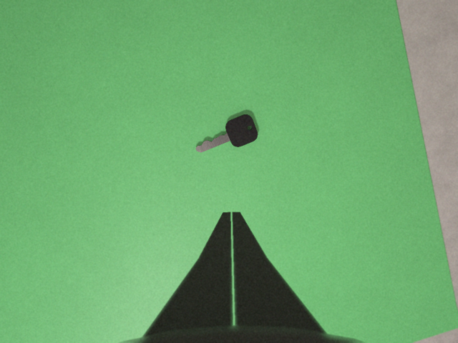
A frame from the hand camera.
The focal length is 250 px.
### The surface at (375, 58) on the left side of the tool? Answer yes or no.
no

### How far in front of the end effector tip, along its axis, is the surface at (19, 8) in centimeters? Round it. Tell me briefly.
Something like 11 centimetres.

### Which way is the surface at (19, 8) from the gripper, left or right? Tell me briefly.
Looks like left.

### For alignment with the surface at (19, 8), how much vertical motion in the tool frame does the gripper need in centimeters? Round it. Answer in a sentence.
The surface at (19, 8) is 11 centimetres up.

### On which side, left or right, of the fingers is the surface at (384, 203)? Tell me briefly.
Right!

### Can you tell me the distance from the gripper's fingers to the key in centimeters? Round it. Tell me briefly.
Close to 11 centimetres.

### Where does the surface at (375, 58) lie vertically with respect to the gripper's line of approach, according to the wrist camera in centimeters? Round it. Tell me briefly.
Estimate: 8 centimetres up.

